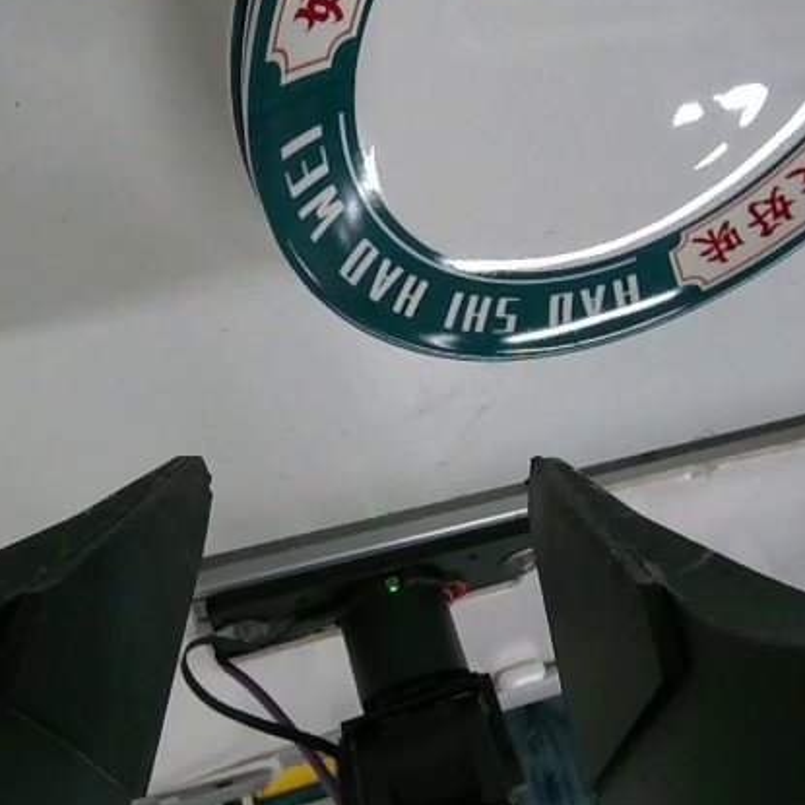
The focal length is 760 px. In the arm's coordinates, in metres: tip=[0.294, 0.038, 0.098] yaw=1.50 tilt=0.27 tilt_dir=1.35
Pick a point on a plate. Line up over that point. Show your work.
Plate: pixel (532, 134)
Where the gripper would land: (306, 279)
Offset right in the image: about 0.062 m
Offset up in the image: about 0.017 m
Image right, in the arm's axes = (cos(yaw), sin(yaw)) = (cos(1.50), sin(1.50)) = (0.071, 0.997)
Image up, in the arm's axes = (-sin(yaw), cos(yaw)) = (-0.997, 0.071)
Move = offset right * image right + offset up * image up = 0.062 * (0.071, 0.997) + 0.017 * (-0.997, 0.071) = (-0.013, 0.063) m
Target = tip + move = (0.294, 0.038) + (-0.013, 0.063) = (0.281, 0.101) m
Length of the move = sqrt((-0.013)^2 + 0.063^2) = 0.064 m
Lined up already (within 0.02 m)? 0.064 >= 0.02, so no
